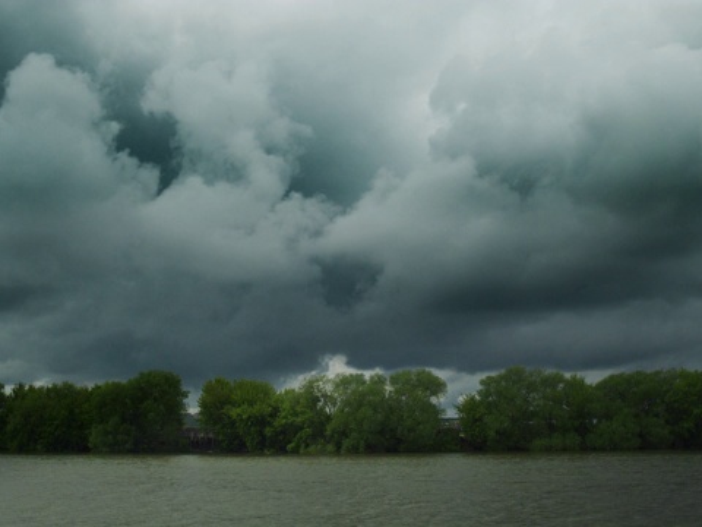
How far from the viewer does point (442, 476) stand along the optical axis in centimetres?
7970

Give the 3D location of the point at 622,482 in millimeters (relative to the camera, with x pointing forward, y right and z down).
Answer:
(66998, 24158, 19476)

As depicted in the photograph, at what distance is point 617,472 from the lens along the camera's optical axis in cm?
8022

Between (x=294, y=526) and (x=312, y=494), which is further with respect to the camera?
(x=312, y=494)

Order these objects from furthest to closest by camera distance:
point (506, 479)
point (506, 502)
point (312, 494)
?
point (506, 479) > point (312, 494) > point (506, 502)

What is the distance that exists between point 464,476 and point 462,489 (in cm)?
1619

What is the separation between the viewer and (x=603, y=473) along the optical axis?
7856 centimetres

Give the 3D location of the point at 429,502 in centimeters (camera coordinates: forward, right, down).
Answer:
(5378, 565, 1731)

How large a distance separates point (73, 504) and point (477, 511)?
30.7m

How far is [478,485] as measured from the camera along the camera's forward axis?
223 ft

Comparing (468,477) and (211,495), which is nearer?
(211,495)

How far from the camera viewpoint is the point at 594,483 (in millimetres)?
66307

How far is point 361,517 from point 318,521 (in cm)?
316

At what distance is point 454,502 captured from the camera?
53.4m

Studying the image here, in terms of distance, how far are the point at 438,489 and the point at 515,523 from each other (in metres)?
22.2

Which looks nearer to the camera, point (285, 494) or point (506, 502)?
point (506, 502)

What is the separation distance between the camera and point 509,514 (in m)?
46.2

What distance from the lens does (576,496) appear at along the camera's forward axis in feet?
182

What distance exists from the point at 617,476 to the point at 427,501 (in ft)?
93.0

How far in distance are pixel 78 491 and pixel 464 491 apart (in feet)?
116

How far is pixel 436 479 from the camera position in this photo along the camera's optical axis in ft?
248

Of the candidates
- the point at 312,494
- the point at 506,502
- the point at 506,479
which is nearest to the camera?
the point at 506,502

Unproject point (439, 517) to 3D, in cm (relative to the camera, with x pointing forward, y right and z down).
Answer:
(4560, 541, 1557)
